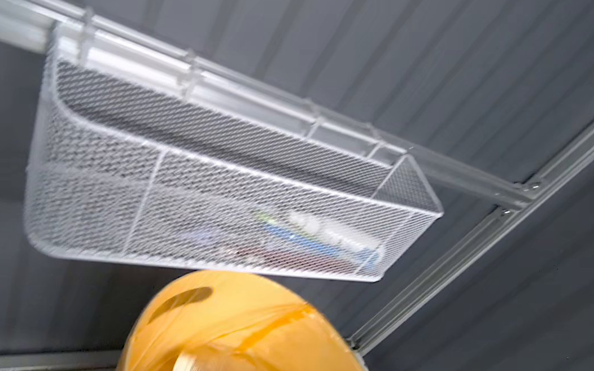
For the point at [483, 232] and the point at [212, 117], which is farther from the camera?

point at [483, 232]

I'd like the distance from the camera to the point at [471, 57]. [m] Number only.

0.487

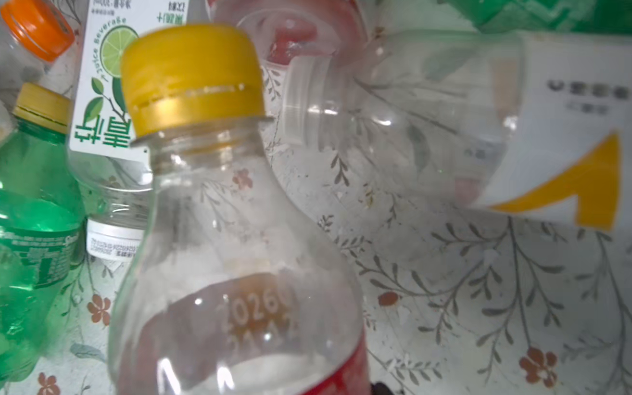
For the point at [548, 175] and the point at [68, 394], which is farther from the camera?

point at [68, 394]

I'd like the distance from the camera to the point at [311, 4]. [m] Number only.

0.125

